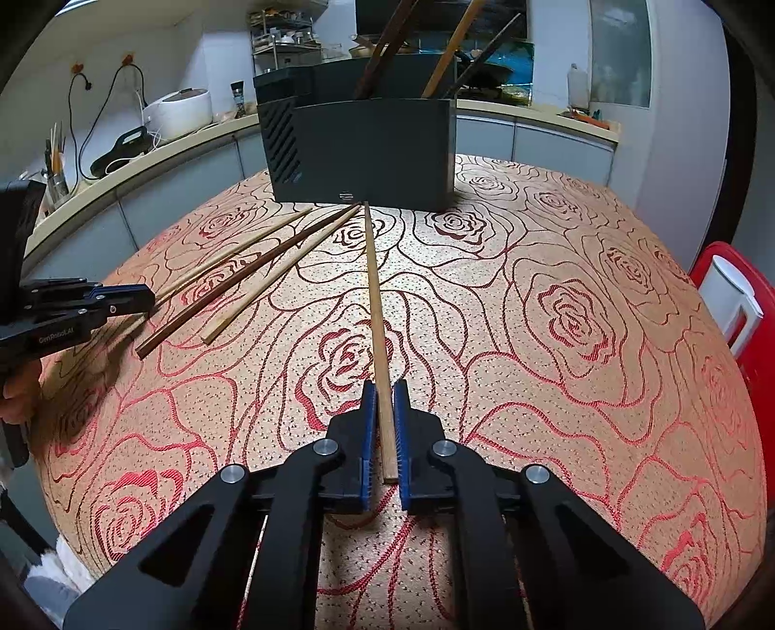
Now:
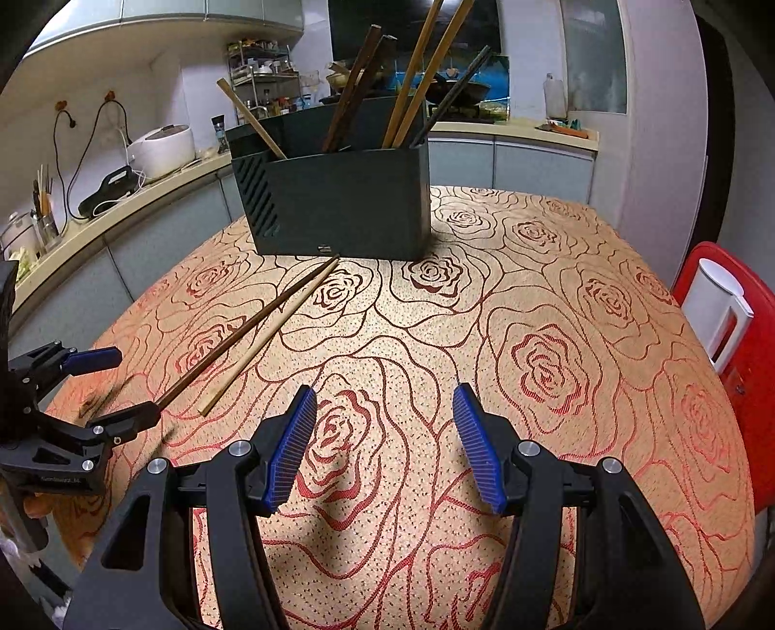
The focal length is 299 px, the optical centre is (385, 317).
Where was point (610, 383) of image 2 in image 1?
[635, 340]
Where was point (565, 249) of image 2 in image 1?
[586, 219]
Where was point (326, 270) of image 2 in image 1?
[347, 215]
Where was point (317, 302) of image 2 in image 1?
[338, 241]
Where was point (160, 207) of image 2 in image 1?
[174, 164]
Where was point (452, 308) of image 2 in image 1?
[477, 254]
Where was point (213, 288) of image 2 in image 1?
[228, 229]
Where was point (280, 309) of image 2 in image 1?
[297, 246]
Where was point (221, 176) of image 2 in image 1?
[238, 138]
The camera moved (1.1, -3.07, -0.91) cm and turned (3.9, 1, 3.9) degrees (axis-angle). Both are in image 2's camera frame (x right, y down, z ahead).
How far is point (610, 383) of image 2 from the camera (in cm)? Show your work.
In image 1: (635, 340)
Lens distortion: too large to triangulate
Estimated depth ≈ 15.6 cm
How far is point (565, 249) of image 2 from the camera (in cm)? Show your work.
In image 1: (586, 219)
Lens distortion: too large to triangulate
Estimated depth ≈ 29.9 cm
